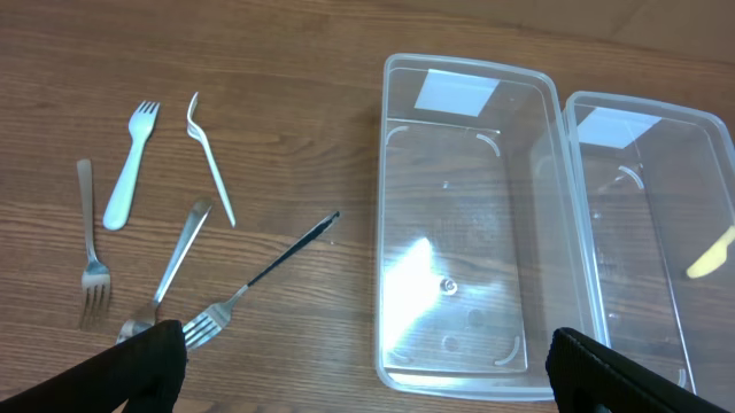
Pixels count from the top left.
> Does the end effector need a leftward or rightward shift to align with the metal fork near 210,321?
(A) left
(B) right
A
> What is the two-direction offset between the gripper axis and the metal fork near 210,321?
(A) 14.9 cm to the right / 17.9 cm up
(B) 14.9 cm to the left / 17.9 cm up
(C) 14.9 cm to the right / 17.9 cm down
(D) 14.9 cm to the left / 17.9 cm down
D
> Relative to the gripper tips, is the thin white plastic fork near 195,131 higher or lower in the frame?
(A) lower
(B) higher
B
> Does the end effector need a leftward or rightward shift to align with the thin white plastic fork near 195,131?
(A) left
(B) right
A
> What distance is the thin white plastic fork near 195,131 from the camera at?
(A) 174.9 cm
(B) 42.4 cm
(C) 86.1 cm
B
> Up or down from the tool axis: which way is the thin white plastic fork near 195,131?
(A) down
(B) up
A
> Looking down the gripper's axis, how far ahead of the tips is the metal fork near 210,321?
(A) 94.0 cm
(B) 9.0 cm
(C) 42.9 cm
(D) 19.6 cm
D
